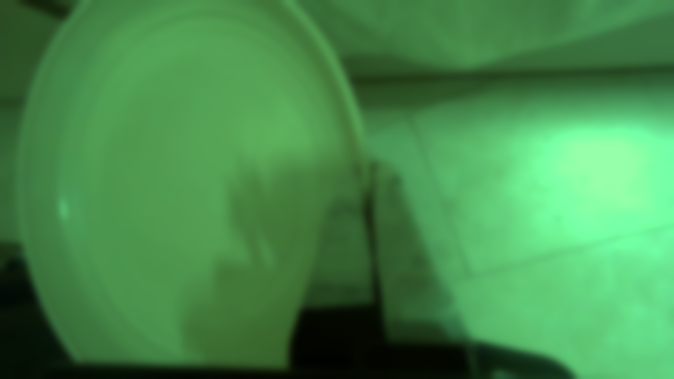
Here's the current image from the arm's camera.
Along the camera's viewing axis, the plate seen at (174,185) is 7 inches out.
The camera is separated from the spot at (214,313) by 7 inches.
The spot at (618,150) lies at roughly 22 inches from the camera.
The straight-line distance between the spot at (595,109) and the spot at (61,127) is 27 inches.
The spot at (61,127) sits 7 inches from the camera.
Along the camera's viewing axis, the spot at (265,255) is 7 inches out.
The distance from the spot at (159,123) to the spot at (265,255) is 4 inches.
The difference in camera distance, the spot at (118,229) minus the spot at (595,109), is -14 inches.
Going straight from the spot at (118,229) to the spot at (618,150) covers 27 inches.
